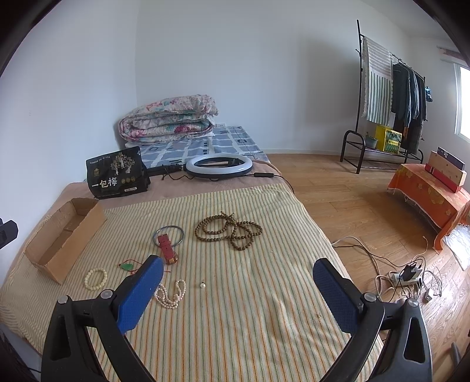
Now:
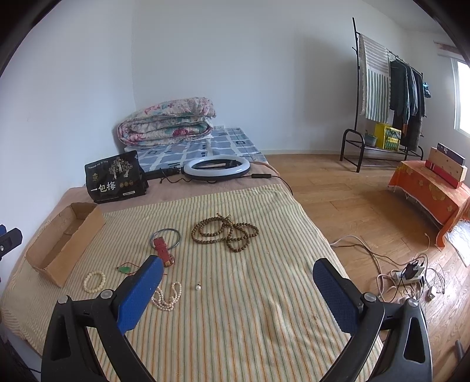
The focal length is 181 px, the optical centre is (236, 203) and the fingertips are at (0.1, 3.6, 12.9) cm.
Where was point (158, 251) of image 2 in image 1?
[162, 249]
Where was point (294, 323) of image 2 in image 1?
[298, 321]
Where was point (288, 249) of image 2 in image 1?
[291, 248]
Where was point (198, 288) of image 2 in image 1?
[202, 286]
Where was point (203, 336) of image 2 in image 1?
[208, 334]
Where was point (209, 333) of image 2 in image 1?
[214, 331]
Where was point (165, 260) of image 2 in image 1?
[169, 258]
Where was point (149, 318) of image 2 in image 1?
[153, 316]
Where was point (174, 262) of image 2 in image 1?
[177, 260]
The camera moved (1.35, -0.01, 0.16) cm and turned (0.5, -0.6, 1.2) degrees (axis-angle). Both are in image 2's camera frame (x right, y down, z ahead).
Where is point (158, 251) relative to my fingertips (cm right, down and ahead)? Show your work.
In image 1: (162, 249)
Lens distortion: small
With the camera's turn undone = (162, 249) rotated by (-0.5, 0.6, -1.2) degrees = (165, 252)
Disparity in x = 165 - 158 = 7 px, too small to triangulate
Depth ≈ 28.6 cm
Right of the camera ≈ -13.6 cm
Down from the camera ≈ 8.3 cm
Offset = (right, down, depth) - fingertips = (-13.6, 8.3, 28.6) - (0.1, 3.6, 12.9) = (-13.7, 4.7, 15.7) cm
Is that point where the fingertips would close? no
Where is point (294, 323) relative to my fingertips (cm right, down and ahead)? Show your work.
In image 1: (298, 321)
Lens distortion: too large to triangulate
Depth ≈ 21.2 cm
Right of the camera ≈ 8.4 cm
Down from the camera ≈ 17.5 cm
Offset = (right, down, depth) - fingertips = (8.4, 17.5, 21.2) - (0.1, 3.6, 12.9) = (8.3, 13.9, 8.3) cm
Is that point where the fingertips would close? no
